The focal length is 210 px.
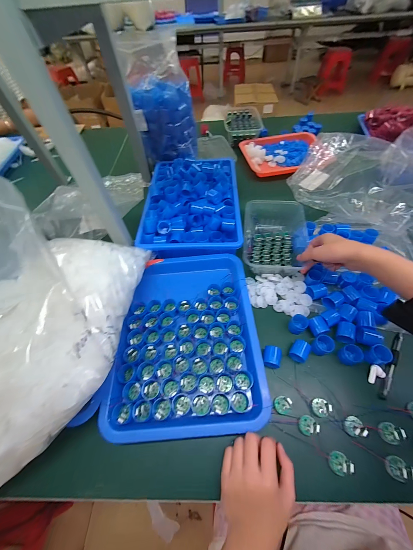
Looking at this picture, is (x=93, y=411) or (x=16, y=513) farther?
(x=16, y=513)

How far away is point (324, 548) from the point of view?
13.10 inches

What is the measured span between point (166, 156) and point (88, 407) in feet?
2.38

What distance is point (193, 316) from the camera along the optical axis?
42.6 centimetres

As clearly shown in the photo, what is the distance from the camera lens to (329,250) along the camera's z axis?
0.36 meters

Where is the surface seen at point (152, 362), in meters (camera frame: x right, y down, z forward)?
(-0.094, 0.153, 0.368)

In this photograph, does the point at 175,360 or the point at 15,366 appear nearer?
the point at 15,366

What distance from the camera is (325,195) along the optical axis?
63.1cm

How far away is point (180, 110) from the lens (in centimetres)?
60.9

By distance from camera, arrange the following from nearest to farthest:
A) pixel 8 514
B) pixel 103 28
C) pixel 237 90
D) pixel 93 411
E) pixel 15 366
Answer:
1. pixel 15 366
2. pixel 93 411
3. pixel 103 28
4. pixel 8 514
5. pixel 237 90

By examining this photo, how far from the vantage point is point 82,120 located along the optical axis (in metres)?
1.93

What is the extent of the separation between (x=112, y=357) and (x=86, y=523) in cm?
99.7

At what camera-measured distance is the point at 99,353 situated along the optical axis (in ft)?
0.95

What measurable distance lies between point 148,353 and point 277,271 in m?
0.32

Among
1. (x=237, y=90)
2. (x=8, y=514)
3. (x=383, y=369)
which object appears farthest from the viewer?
(x=237, y=90)

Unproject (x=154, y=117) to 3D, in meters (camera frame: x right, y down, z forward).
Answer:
(-0.149, -0.454, 0.607)

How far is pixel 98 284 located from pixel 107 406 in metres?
0.19

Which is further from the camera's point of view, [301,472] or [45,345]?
[301,472]

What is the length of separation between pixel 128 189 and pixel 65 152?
0.39 m

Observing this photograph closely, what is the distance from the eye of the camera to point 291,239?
1.700 feet

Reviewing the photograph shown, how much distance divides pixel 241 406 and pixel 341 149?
69.0 cm

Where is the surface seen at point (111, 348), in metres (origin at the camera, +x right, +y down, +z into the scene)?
(-0.137, 0.106, 0.305)

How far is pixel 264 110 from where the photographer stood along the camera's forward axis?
200.8 centimetres
